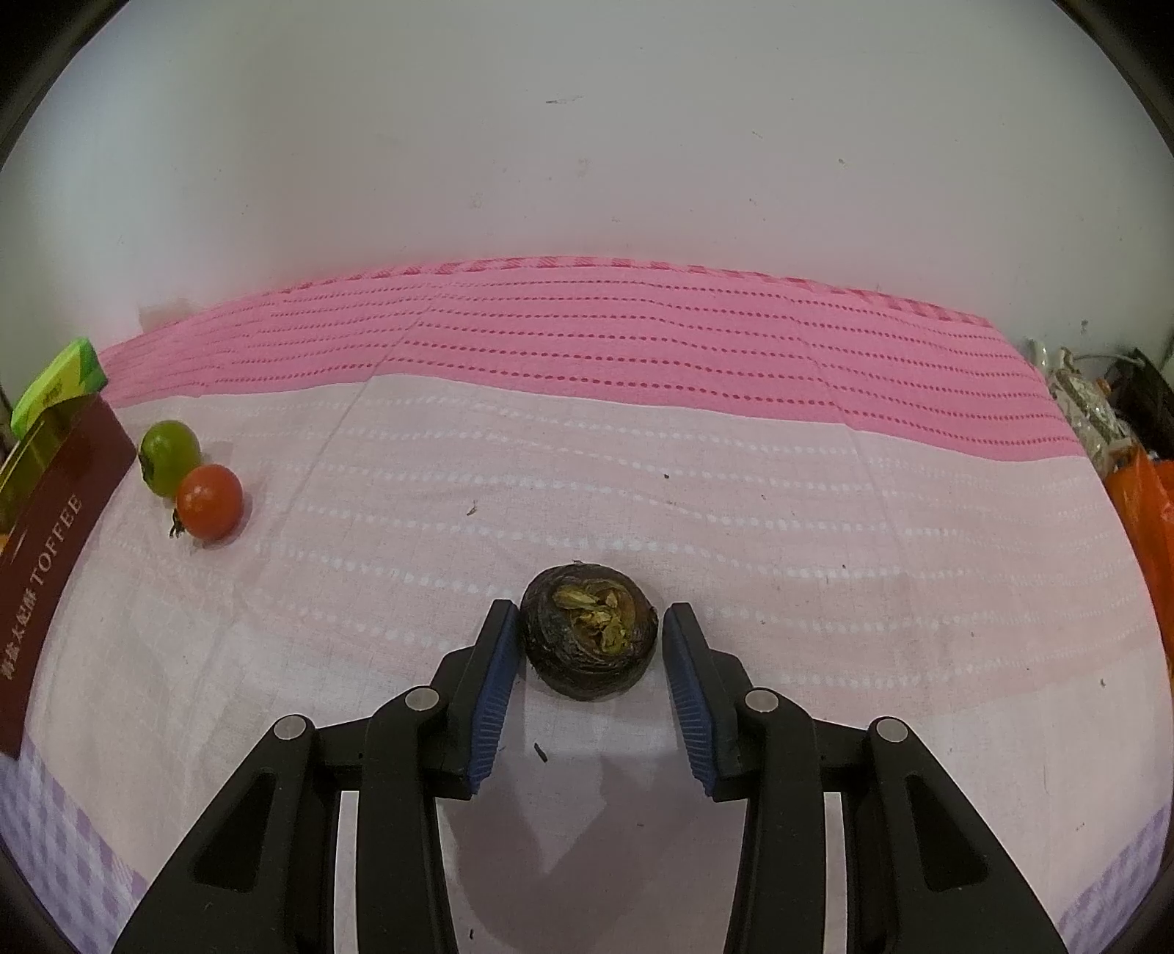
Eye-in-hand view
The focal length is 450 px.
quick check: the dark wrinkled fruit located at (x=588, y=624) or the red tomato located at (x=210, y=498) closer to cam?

The dark wrinkled fruit

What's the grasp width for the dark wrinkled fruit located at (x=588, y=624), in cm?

3.4 cm

